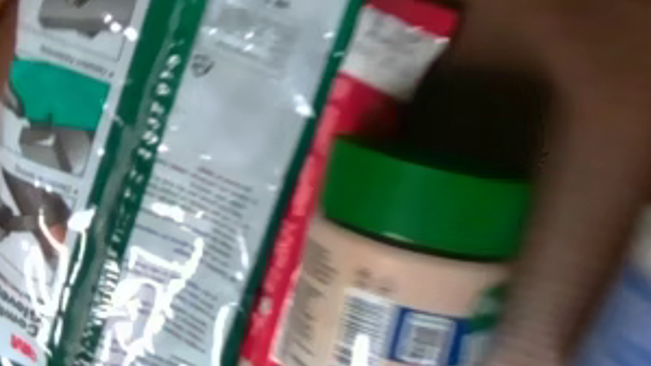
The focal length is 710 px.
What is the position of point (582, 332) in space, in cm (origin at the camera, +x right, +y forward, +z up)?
(9.3, 25.3, -5.4)

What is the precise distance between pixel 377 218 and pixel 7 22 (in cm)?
19.7

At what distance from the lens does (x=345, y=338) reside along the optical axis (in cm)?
20.8

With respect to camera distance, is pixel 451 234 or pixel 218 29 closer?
pixel 451 234

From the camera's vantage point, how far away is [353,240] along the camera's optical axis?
207 mm

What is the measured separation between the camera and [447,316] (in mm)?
204

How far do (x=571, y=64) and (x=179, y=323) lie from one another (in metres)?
0.179

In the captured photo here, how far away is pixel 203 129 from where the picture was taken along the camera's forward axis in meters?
0.269

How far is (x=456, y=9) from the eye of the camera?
9.95 inches

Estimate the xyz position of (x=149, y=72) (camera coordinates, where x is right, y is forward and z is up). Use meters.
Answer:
(-0.066, 0.268, 0.041)

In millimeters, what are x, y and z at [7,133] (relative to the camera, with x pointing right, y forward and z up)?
(-124, 278, 19)

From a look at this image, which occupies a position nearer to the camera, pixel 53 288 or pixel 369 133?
pixel 369 133

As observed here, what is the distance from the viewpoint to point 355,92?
253 millimetres

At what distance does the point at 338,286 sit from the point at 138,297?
0.112 metres

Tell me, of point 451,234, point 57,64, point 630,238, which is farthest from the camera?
point 57,64

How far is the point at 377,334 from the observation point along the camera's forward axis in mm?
204

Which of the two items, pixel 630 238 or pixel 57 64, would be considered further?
pixel 57 64

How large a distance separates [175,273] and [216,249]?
0.069 ft

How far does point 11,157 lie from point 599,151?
0.222 metres

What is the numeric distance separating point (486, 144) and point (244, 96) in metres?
0.091

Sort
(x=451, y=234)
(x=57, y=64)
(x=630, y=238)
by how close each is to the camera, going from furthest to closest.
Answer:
(x=57, y=64), (x=630, y=238), (x=451, y=234)

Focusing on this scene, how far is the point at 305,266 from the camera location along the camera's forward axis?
22.2 cm

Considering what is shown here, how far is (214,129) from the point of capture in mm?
269
